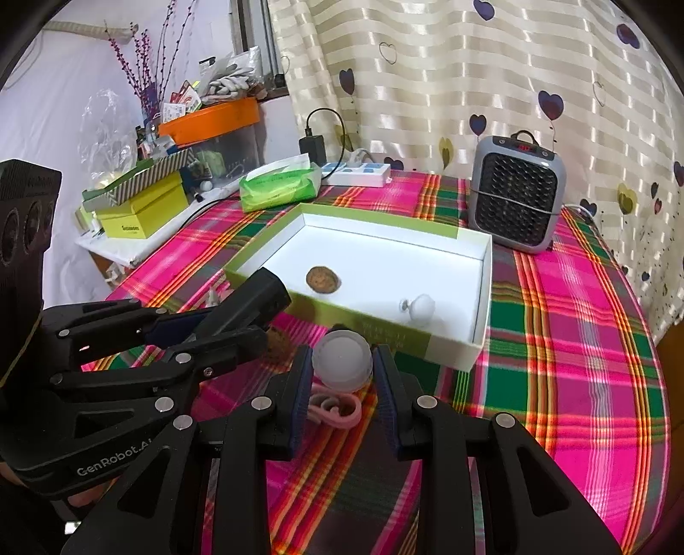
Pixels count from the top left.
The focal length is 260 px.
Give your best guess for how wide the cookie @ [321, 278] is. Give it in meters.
0.031 meters.
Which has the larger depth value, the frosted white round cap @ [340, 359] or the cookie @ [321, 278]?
The cookie.
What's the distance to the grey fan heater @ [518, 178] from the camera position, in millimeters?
225 millimeters.
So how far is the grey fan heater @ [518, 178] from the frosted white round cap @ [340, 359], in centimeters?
27.3 centimeters.
